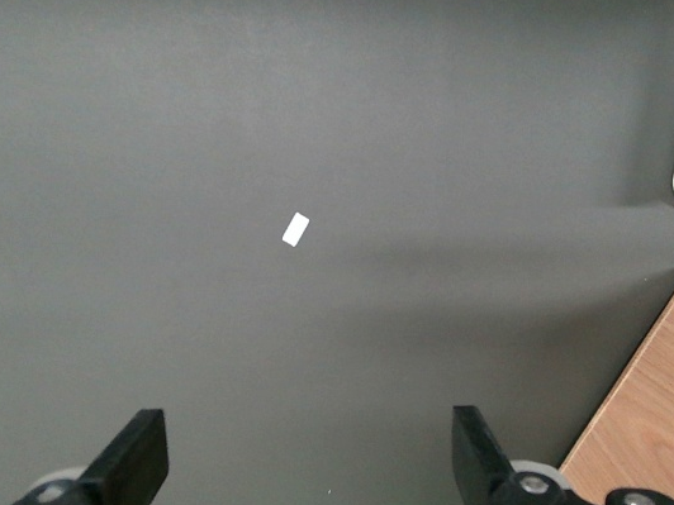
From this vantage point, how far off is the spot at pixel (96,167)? about 21.5 inches
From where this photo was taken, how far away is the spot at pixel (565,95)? about 20.5 inches
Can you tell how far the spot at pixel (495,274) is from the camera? about 22.7 inches
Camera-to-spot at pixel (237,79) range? about 20.5 inches
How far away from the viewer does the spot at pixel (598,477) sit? about 22.8 inches
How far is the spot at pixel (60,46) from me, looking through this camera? about 20.2 inches
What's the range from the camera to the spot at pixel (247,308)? about 23.2 inches
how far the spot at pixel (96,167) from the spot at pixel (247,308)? about 9.1 inches
